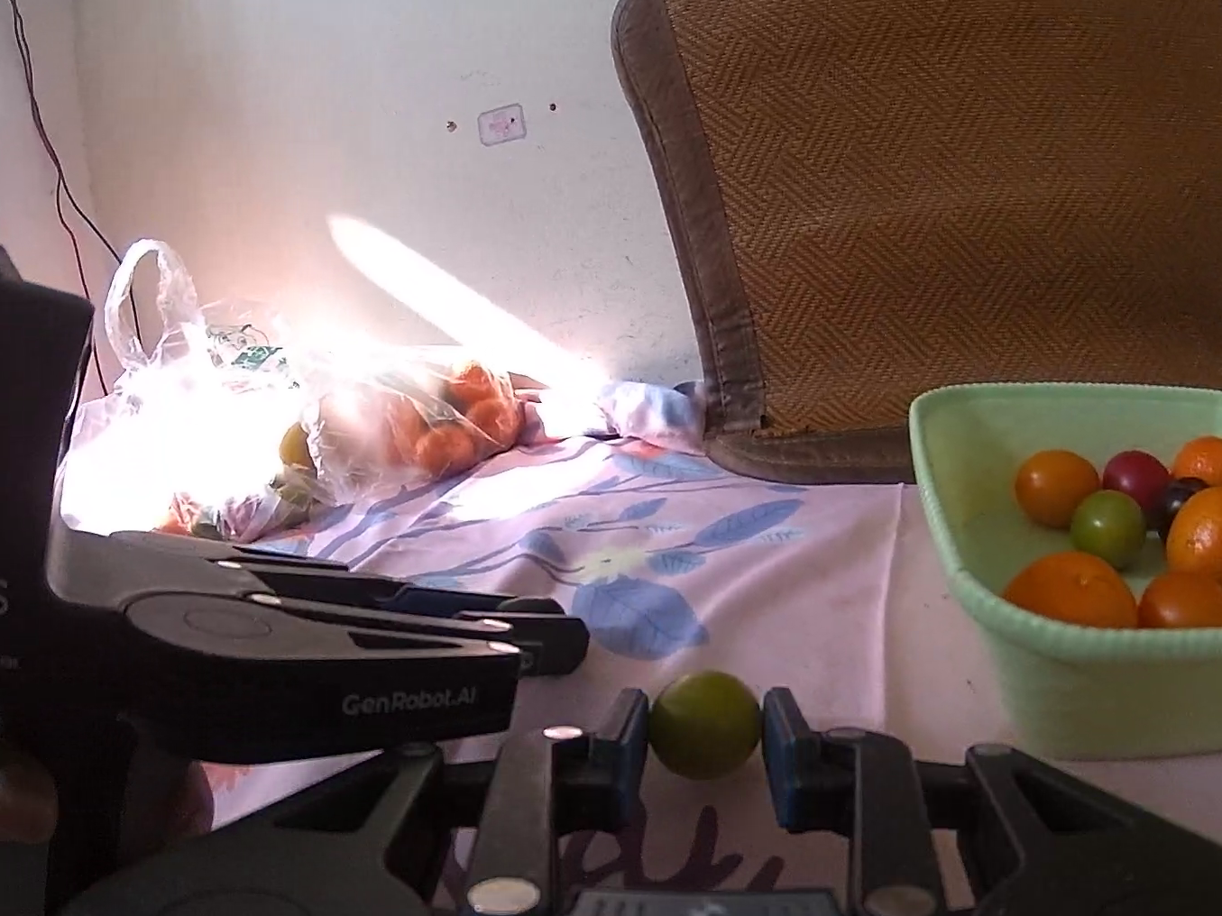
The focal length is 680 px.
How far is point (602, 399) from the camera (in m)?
0.416
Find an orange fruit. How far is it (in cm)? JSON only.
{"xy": [1070, 588], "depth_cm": 15.6}
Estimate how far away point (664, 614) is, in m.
0.233
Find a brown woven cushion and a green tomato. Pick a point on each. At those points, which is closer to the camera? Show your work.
Brown woven cushion: pixel (920, 180), depth ≈ 31.0 cm
Green tomato: pixel (704, 730), depth ≈ 13.4 cm
Depths: 13.4 < 31.0
Answer: green tomato
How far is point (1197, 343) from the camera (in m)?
0.297
